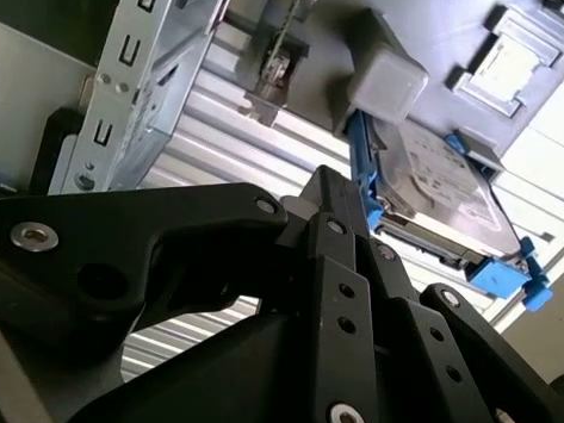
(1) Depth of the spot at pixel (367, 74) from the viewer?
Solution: approximately 20.5 cm
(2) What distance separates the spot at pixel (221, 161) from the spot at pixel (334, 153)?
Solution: approximately 9.4 cm
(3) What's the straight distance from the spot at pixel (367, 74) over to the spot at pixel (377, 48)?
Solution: approximately 1.2 cm
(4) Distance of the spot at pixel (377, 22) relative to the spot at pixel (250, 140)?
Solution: approximately 14.5 cm
